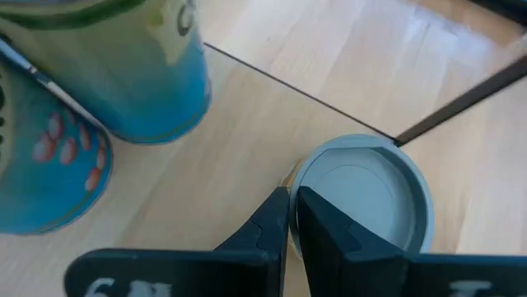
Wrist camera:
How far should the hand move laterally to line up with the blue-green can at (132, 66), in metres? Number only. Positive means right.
-0.055
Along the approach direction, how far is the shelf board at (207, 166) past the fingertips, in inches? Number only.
1.6
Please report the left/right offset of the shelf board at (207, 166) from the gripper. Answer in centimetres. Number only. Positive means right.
-4.3
